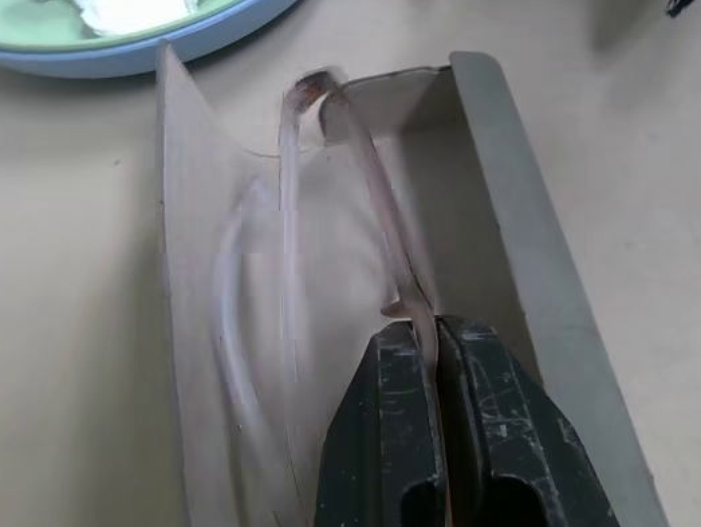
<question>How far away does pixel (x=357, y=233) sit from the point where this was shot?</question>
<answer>16 cm</answer>
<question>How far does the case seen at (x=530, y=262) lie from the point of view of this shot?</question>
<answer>12 cm</answer>
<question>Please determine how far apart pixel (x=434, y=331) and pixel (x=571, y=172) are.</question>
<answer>10 cm</answer>
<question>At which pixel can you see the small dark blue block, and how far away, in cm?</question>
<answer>not in this picture</answer>
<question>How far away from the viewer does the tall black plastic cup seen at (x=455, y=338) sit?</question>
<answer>not visible</answer>
